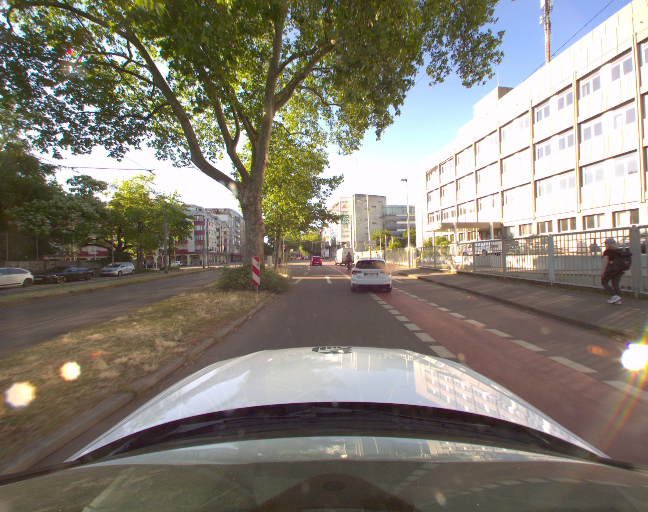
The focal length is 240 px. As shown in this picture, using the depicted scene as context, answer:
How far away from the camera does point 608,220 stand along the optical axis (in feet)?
78.3

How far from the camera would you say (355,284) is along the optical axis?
9681 mm

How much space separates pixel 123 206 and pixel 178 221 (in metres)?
9.66

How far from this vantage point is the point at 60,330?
564cm

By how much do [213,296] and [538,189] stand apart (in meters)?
38.9

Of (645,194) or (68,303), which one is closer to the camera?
(68,303)

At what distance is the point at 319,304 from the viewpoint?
24.8 ft

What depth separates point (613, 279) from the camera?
633cm

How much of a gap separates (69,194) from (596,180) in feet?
194

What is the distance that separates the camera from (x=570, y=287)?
27.2ft

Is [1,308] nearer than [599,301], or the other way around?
[599,301]

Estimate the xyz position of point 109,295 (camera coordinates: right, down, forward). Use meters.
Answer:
(-10.41, 1.90, 11.53)

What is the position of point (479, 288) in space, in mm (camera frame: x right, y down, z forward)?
(6197, 1369, 9958)

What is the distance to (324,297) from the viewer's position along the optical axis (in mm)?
8798

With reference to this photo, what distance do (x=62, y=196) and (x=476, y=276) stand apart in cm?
4385

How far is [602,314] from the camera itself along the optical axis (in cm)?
554

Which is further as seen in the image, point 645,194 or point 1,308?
point 645,194

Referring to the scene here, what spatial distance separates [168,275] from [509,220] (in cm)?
4247

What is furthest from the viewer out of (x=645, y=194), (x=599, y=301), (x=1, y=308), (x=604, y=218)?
(x=604, y=218)

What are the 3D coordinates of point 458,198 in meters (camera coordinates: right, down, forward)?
(23.84, -10.17, 44.58)

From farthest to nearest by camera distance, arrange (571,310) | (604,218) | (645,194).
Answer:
(604,218) > (645,194) > (571,310)

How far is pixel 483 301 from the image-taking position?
8021mm

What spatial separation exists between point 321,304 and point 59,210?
3139 cm
